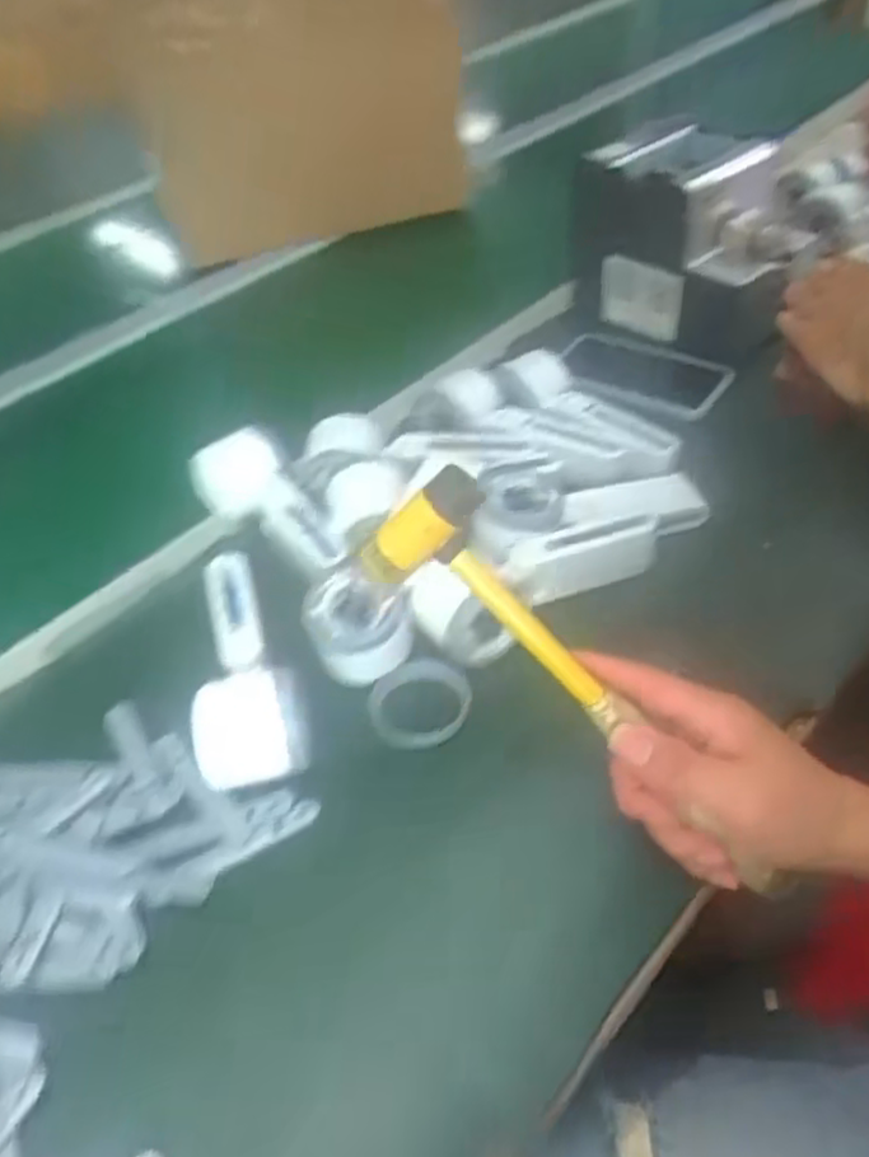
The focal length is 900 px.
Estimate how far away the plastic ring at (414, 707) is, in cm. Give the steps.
Endpoints: (366, 703), (472, 703)
True size ≈ 6.3 cm
Size in pixels = 472 - 366 = 106 px
Distance from the camera = focal length × true size / size in pixels = 900 × 6.3 / 106 = 53.5 cm
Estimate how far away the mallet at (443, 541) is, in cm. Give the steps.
Endpoints: (399, 505), (777, 882)
True size ≈ 24.9 cm
Size in pixels = √((777 - 399)² + (882 - 505)²) = 534 px
Distance from the camera = focal length × true size / size in pixels = 900 × 24.9 / 534 = 42.0 cm
